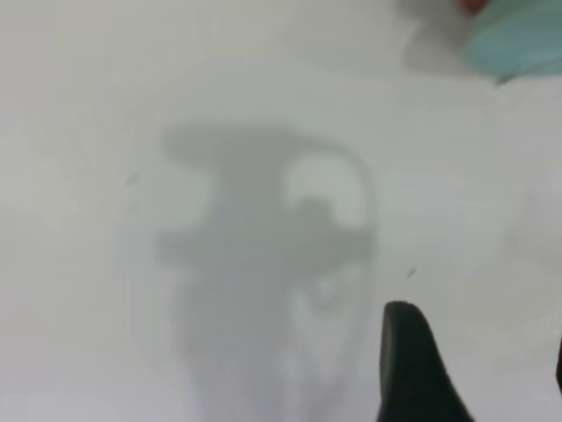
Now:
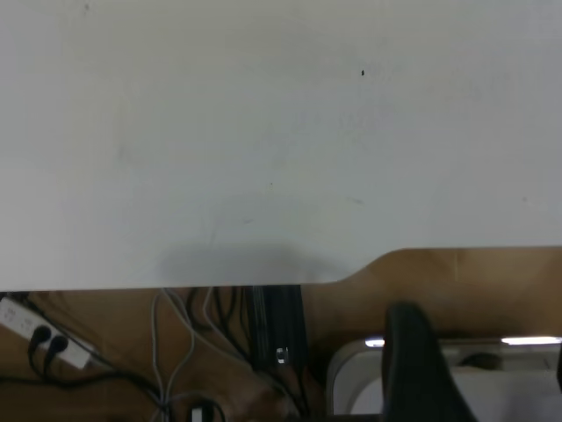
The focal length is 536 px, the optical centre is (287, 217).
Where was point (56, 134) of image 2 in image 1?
[99, 338]
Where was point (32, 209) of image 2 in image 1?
[76, 410]
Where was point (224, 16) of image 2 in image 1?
[263, 224]
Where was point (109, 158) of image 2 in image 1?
[149, 362]
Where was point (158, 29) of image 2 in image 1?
[198, 237]
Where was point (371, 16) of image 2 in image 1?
[408, 226]
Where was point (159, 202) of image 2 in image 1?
[197, 404]
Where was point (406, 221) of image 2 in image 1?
out of view
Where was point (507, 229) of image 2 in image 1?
out of view
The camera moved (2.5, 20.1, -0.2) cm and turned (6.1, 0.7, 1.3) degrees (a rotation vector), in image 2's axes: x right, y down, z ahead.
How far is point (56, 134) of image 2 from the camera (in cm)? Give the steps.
Same point in image 1: (99, 338)
Lens distortion: small
Corrected for the turn = (99, 338) rotated by (-6.1, -0.7, -1.3) degrees = (89, 405)
Shift in y = 405 - 134 = 271 px
Pixels from centre = 405 - 217 = 188 px
Depth = (focal length × move down - pixels from centre × move ahead) / shift = (536 × 20.1 - 188 × (-0.2)) / 271 = (10773.6 - (-37.6)) / 271 = 10811.2 / 271 = 39.9 cm
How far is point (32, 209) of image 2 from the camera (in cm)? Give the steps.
Same point in image 1: (76, 410)
Lens distortion: small
Corrected for the turn = (76, 410) rotated by (-6.1, -0.7, -1.3) degrees = (64, 484)
Shift in y = 484 - 209 = 275 px
Pixels from centre = 484 - 217 = 267 px
Depth = (focal length × move down - pixels from centre × move ahead) / shift = (536 × 20.1 - 267 × (-0.2)) / 275 = (10773.6 - (-53.4)) / 275 = 10827 / 275 = 39.4 cm
